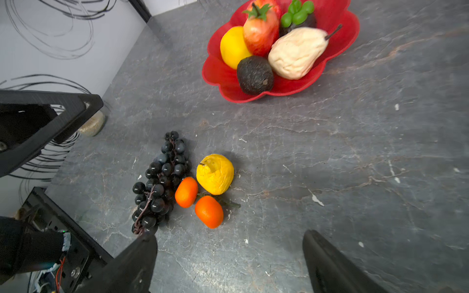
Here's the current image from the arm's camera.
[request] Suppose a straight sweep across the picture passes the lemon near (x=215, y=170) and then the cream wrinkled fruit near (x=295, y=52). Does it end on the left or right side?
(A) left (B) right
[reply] (B) right
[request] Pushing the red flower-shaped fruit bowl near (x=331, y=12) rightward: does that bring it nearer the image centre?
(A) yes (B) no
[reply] (B) no
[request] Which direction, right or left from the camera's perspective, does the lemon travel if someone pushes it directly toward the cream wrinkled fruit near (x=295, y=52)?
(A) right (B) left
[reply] (A) right
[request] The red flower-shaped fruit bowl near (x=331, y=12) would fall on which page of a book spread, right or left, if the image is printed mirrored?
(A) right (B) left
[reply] (B) left
